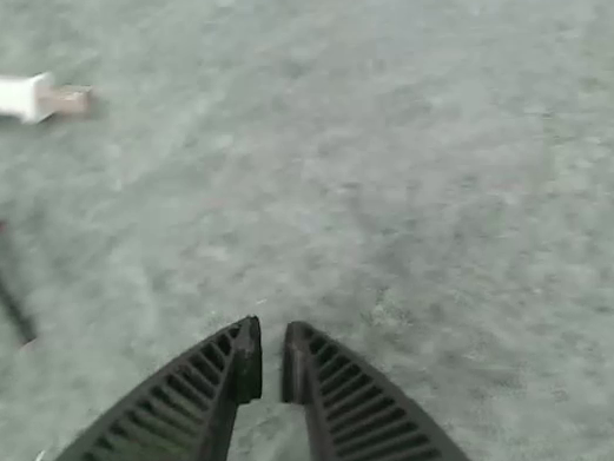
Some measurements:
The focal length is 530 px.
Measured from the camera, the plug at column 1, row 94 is 0.192 m away.
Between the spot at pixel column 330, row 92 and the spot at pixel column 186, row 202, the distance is 0.075 m.
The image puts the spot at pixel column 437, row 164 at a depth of 0.214 m.
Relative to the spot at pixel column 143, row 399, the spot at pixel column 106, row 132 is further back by 0.105 m.
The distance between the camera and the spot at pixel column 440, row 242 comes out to 0.204 m.
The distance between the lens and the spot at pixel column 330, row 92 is 0.219 m.
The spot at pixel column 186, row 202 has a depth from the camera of 0.194 m.
